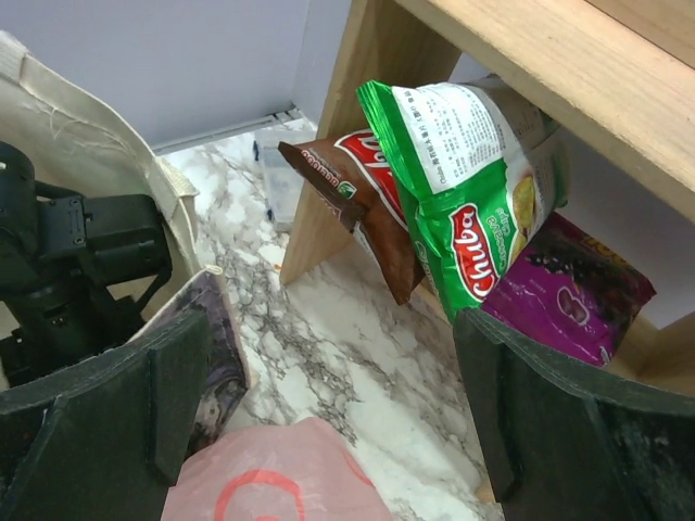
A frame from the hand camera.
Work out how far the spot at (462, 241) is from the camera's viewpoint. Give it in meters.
0.292 meters
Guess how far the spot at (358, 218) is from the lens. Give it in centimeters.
37.5 centimeters
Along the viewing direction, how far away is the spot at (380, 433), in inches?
21.3 inches
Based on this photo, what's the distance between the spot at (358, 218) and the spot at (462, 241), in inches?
4.4 inches
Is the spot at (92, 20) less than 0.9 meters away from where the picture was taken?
yes
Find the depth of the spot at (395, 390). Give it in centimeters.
58.0 centimeters
